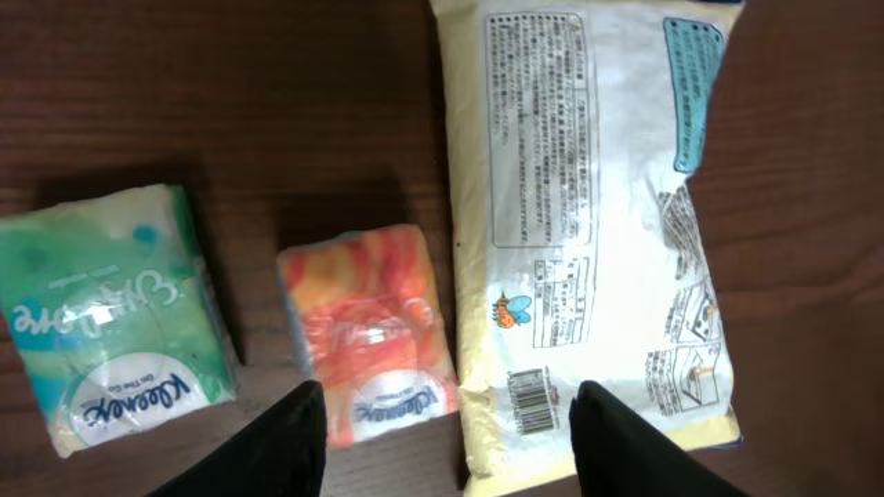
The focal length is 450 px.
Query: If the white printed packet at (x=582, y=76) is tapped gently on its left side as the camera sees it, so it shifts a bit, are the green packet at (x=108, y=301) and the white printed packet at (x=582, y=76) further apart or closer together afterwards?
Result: further apart
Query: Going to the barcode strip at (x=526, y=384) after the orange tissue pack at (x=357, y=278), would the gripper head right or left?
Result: right
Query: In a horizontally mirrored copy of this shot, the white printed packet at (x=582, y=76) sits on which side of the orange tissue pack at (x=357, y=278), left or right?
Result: left
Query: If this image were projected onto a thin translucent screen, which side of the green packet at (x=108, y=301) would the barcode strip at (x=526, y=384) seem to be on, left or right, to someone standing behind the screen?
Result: left
